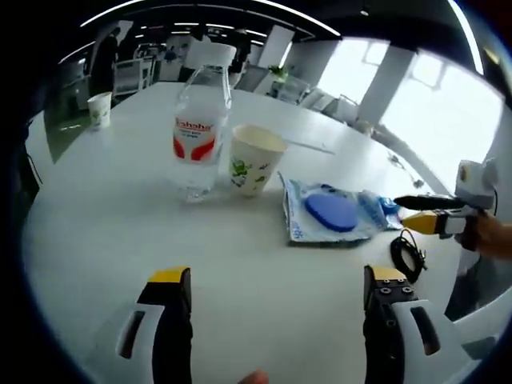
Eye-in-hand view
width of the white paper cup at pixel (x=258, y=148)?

The white paper cup at pixel (x=258, y=148): about 5.6 centimeters.

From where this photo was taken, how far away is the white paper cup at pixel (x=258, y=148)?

The depth is 17.7 centimeters.

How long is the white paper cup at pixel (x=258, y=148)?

Looks like 8.7 centimeters.

